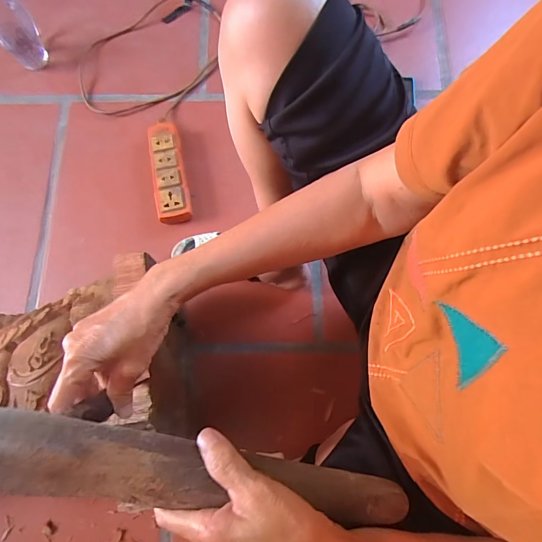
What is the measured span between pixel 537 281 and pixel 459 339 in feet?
0.282

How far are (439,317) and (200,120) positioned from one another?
2.124 feet

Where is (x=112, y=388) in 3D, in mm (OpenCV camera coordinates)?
(-140, 104, 331)

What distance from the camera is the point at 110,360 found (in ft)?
1.023

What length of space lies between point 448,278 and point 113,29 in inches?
38.04

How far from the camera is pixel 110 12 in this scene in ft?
2.894

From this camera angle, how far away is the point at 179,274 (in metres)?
0.324

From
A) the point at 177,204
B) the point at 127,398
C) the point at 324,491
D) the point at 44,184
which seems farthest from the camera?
the point at 44,184

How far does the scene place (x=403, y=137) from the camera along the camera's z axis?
11.25 inches

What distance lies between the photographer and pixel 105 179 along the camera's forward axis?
75.3cm

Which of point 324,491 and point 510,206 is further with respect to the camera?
point 324,491

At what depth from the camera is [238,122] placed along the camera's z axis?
1.228ft

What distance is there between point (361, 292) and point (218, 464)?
0.257 m

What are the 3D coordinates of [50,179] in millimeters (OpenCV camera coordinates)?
(-449, -186, 767)

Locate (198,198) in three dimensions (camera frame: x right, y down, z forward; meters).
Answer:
(-0.144, -0.144, 0.746)

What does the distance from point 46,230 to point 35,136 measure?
215mm

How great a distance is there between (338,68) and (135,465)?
1.114 ft

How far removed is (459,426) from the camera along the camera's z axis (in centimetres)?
27.3

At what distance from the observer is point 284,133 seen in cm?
33.8

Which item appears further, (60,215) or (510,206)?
(60,215)

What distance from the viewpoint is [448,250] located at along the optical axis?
0.263m

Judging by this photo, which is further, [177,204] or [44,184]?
[44,184]

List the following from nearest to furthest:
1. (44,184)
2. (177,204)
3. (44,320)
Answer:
(44,320) < (177,204) < (44,184)
